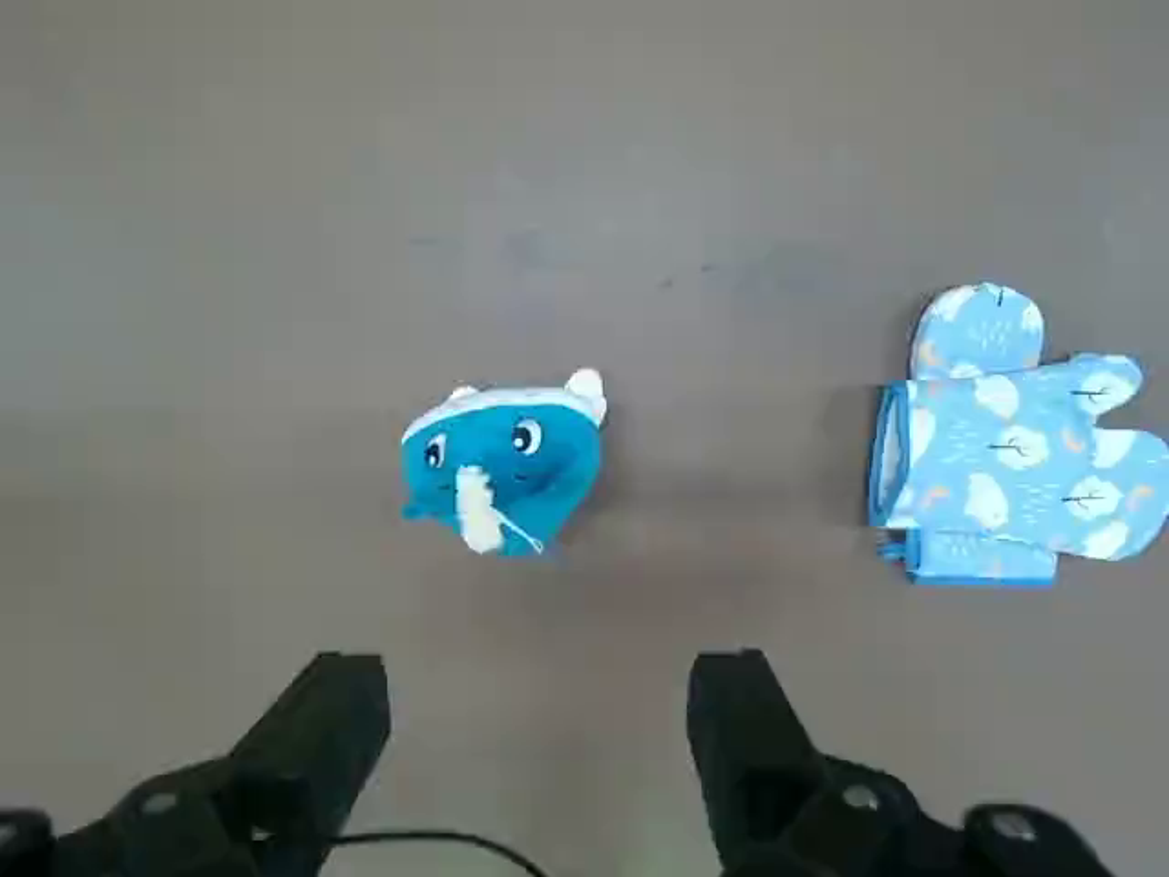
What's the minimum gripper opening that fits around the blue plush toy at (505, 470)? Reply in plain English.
I'd estimate 5.2 inches.

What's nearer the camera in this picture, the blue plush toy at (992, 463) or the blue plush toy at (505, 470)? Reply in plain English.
the blue plush toy at (505, 470)

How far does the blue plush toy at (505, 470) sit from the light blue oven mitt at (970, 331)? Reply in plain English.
Somewhere around 16.3 inches.

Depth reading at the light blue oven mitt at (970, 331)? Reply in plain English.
Maybe 23.1 inches.

